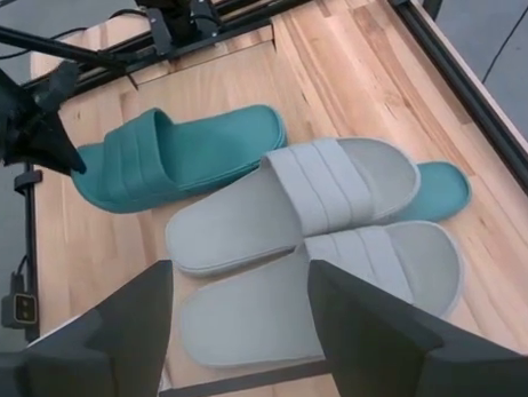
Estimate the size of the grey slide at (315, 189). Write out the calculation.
Actual size ~ 25.8 cm
Edge pixels: (166, 237), (410, 160)
Size in the image = sqrt((410 - 166)**2 + (237 - 160)**2) = 256 px
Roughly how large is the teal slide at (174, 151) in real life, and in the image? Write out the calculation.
Actual size ~ 25.3 cm
Edge pixels: (73, 181), (280, 121)
Size in the image = sqrt((280 - 73)**2 + (181 - 121)**2) = 216 px
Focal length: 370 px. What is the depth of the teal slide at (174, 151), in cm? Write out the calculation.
Distance from the camera = focal length * actual size / size in the image = 370 * 25.3 / 216 = 43.3 cm
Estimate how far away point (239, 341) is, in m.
0.333
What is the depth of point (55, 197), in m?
0.680
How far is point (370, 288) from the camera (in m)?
0.085
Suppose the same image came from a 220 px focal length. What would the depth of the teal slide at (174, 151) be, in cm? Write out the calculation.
Distance from the camera = focal length * actual size / size in the image = 220 * 25.3 / 216 = 25.8 cm
